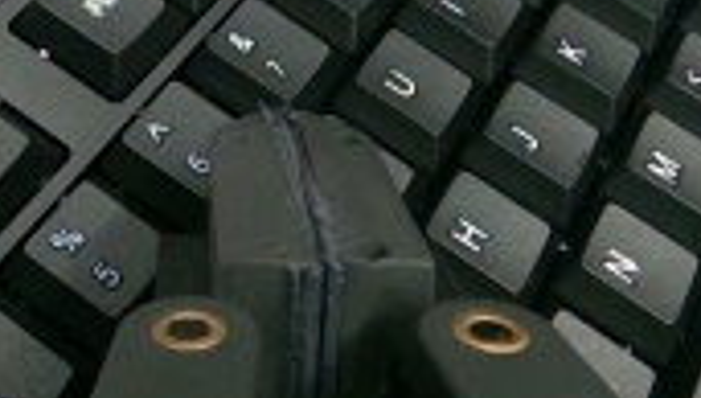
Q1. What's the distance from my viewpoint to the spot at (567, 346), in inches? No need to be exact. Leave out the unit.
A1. 3

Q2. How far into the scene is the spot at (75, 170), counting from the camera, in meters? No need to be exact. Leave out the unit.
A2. 0.11

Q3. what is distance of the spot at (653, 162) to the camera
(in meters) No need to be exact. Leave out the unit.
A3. 0.14

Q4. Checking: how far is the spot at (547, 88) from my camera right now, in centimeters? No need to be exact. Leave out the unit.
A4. 14

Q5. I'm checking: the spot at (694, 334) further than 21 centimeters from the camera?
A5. no

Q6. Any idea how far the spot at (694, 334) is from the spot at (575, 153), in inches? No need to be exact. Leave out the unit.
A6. 1

